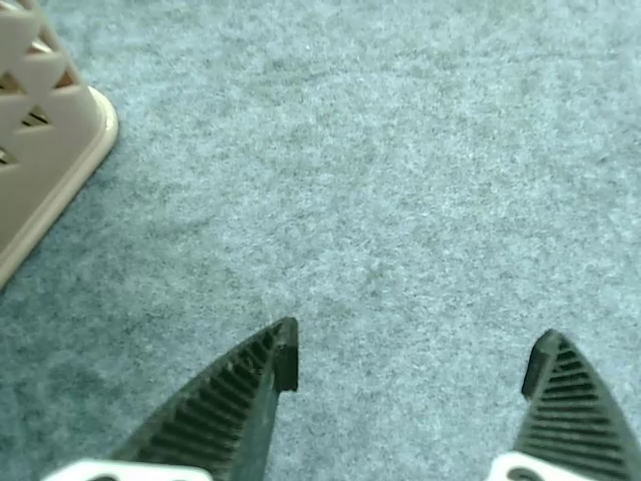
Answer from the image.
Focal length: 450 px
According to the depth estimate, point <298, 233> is 7 in from the camera.
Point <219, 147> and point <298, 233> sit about 2 in from each other.
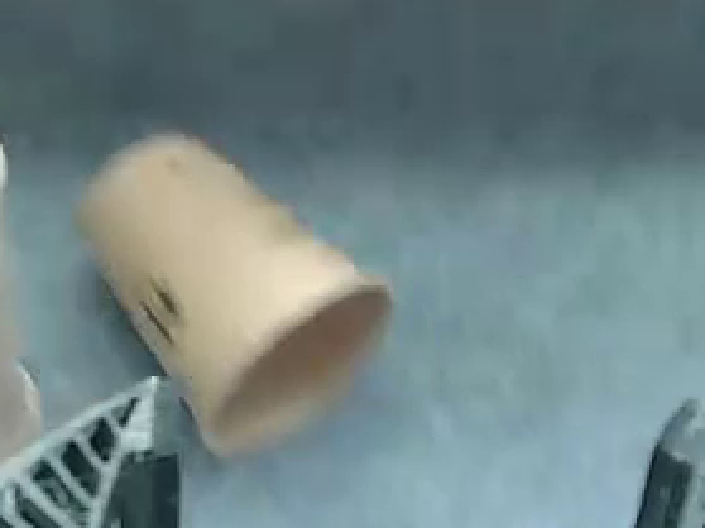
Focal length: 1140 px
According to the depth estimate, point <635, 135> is 17 in from the camera.
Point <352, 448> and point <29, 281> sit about 5 in from each other.
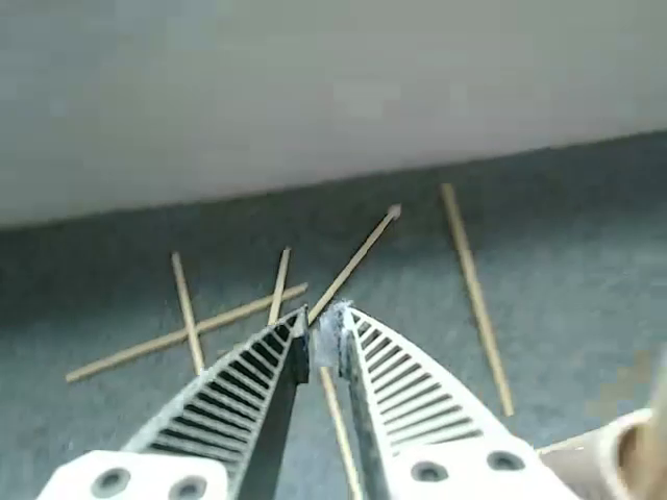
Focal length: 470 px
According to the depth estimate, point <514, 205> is 16 in from the camera.
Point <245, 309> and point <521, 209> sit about 10 in from each other.
